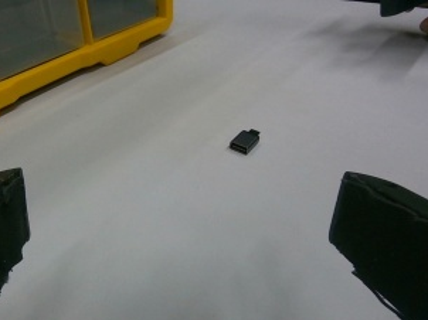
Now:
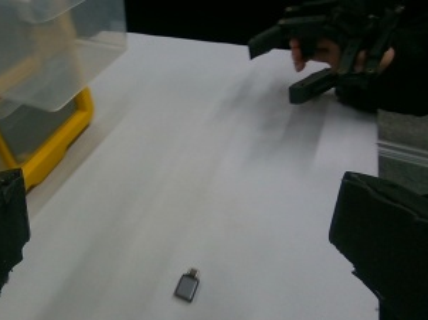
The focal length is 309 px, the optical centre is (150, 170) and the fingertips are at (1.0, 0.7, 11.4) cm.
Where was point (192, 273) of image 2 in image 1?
[252, 131]
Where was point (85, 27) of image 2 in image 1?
out of view
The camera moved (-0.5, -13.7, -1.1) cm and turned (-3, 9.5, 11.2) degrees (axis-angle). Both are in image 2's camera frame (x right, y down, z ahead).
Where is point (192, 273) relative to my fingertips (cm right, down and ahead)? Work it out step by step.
Match in image 1: (252, 131)
Lens distortion: small
Corrected for the turn = (252, 131) rotated by (3, -9.5, -11.2) degrees = (188, 103)
Shift in y = 103 − 273 = -170 px
Pixels from centre = 103 − 170 = -67 px
Depth = (focal length × move down − pixels from centre × move ahead) ÷ shift = (309 × (-13.7) − (-67) × (-1.1)) ÷ (-170) = (-4233.3 − 73.7) ÷ (-170) = -4307 ÷ (-170) = 25.3 cm
Right of the camera = (x − centre x) × depth ÷ focal length = (192 − 150) × 25.3 ÷ 309 = 3.4 cm
Down from the camera = (y − centre y) × depth ÷ focal length = (273 − 170) × 25.3 ÷ 309 = 8.4 cm
Offset = (right, down, depth) − fingertips = (3.4, 8.4, 25.3) − (1.0, 0.7, 11.4) = (2.4, 7.7, 13.9) cm
Between the fingers? no
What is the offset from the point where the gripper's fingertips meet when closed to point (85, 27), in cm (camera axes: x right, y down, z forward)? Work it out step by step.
Match in image 1: out of view, so can't triangulate
Depth ≈ 23.1 cm
Right of the camera = (x − centre x) × depth ÷ focal length = (85 − 150) × 23.1 ÷ 309 = -4.9 cm
Down from the camera = (y − centre y) × depth ÷ focal length = (27 − 170) × 23.1 ÷ 309 = -10.7 cm
Offset = (right, down, depth) − fingertips = (-4.9, -10.7, 23.1) − (1.0, 0.7, 11.4) = (-5.9, -11.4, 11.7) cm
Between the fingers? no
